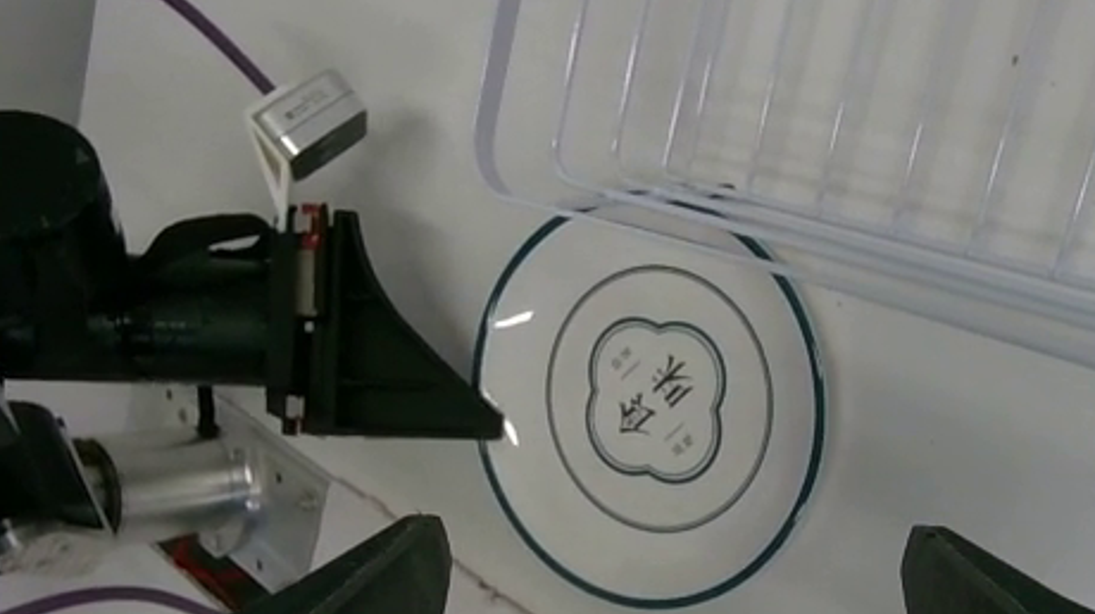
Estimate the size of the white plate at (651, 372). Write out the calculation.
Real size ~ 16.6 cm
Opposite edges: (651, 239), (651, 605)
Size in the image = 605 - 239 = 366 px
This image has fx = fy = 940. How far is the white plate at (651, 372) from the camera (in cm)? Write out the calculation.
Depth = focal length * real size / size in the image = 940 * 16.6 / 366 = 42.6 cm
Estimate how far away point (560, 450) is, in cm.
45.1
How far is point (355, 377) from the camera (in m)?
0.419
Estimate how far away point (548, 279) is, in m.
0.447
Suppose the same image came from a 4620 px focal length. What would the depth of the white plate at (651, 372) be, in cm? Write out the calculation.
Depth = focal length * real size / size in the image = 4620 * 16.6 / 366 = 209.5 cm
